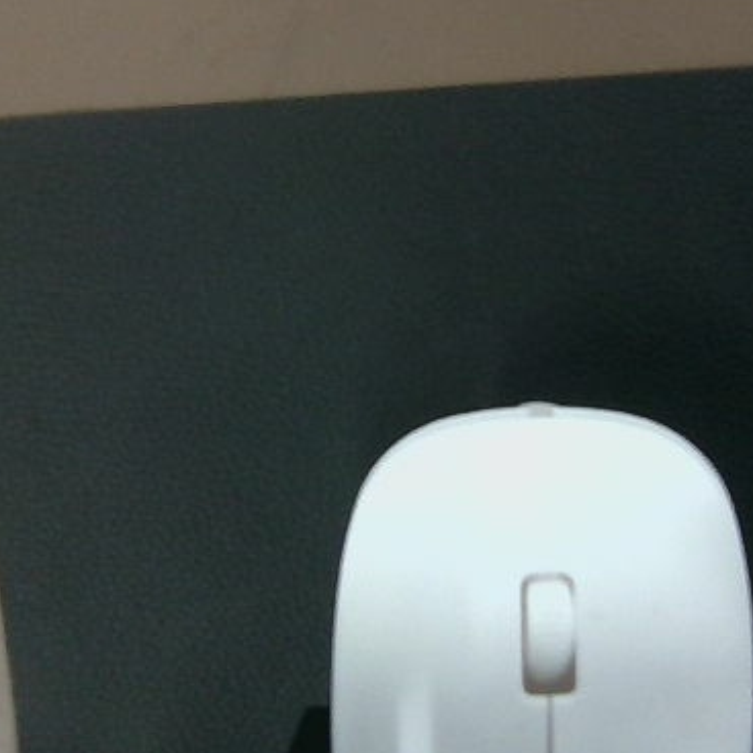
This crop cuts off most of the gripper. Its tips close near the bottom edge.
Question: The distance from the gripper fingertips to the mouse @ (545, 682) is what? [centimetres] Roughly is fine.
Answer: I estimate 3 centimetres.

